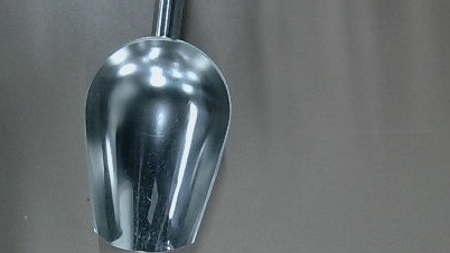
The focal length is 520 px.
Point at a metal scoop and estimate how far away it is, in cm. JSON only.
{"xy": [157, 99], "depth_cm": 33.9}
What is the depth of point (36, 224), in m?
0.37
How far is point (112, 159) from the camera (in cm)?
34.6
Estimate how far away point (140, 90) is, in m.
0.34
